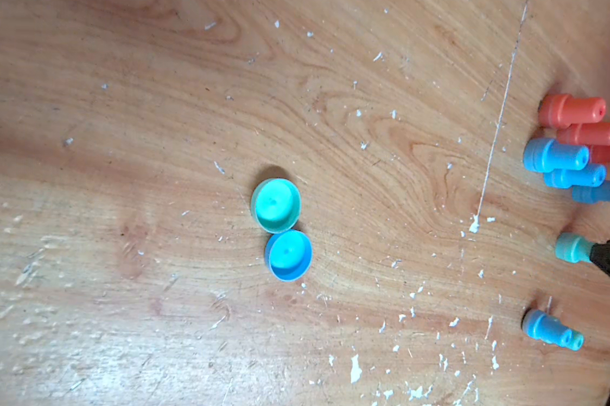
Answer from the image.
Question: The blue cap near (288, 256) width, in m?
Answer: about 0.028 m

Question: For a two-finger grasp, how wide is the teal cap near (277, 204), in m?
Answer: about 0.027 m

Question: Tell me the distance between the teal cap near (277, 204) and the blue cap near (288, 256). Use m.
Answer: about 0.029 m

